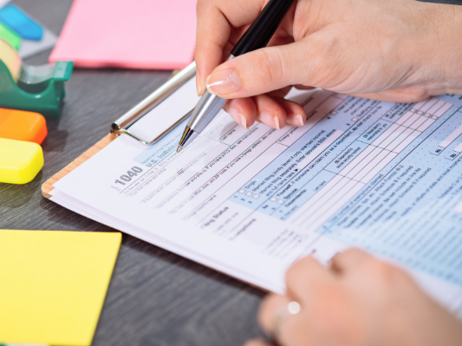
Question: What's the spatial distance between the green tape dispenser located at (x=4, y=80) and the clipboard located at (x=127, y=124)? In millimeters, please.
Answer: 74

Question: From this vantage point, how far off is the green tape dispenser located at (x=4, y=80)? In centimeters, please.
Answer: 33.3

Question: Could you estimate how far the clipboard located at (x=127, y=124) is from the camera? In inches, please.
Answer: 12.5

